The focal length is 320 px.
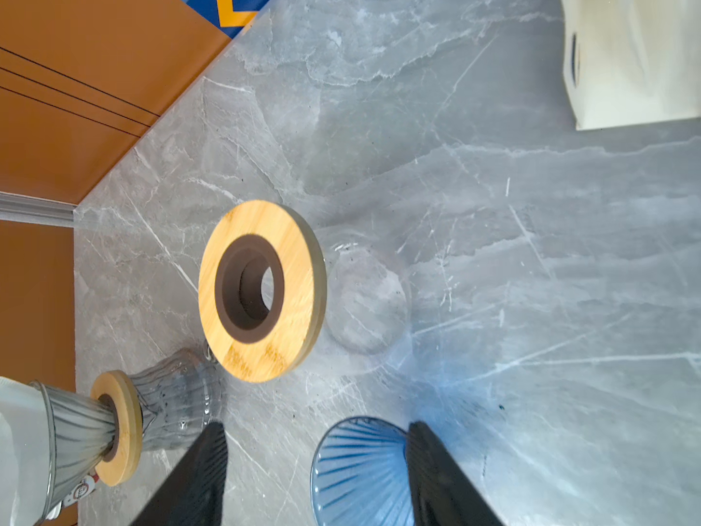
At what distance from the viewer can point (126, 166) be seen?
1.820 feet

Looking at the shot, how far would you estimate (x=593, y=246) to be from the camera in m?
0.21

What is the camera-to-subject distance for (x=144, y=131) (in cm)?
56.1

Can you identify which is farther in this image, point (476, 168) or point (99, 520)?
point (99, 520)

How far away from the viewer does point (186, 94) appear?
1.505 feet

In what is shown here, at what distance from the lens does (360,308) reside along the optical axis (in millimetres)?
289

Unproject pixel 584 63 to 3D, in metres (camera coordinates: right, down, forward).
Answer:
(0.118, -0.095, 0.174)

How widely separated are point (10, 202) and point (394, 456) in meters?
0.90

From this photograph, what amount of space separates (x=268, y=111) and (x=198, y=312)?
10.02 inches

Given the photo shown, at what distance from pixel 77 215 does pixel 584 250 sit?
886mm

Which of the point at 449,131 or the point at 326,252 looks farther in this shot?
the point at 326,252

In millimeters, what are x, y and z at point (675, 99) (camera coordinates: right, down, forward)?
(163, -78, 178)

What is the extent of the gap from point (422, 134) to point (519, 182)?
82mm

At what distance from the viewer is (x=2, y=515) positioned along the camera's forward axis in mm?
219

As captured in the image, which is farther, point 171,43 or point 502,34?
point 171,43

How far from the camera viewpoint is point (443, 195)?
256mm

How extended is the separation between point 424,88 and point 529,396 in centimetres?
22.5

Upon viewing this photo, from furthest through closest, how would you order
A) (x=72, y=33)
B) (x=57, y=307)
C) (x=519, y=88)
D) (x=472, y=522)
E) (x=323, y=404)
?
(x=57, y=307), (x=72, y=33), (x=323, y=404), (x=519, y=88), (x=472, y=522)

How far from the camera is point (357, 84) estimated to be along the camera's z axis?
0.990 ft

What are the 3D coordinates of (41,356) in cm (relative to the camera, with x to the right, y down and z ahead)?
(-64.4, 18.3, 62.6)

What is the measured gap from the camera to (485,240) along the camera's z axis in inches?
9.42

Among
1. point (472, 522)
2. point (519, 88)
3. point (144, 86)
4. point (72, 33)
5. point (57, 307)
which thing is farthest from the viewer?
point (57, 307)

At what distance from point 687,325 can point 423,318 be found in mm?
139
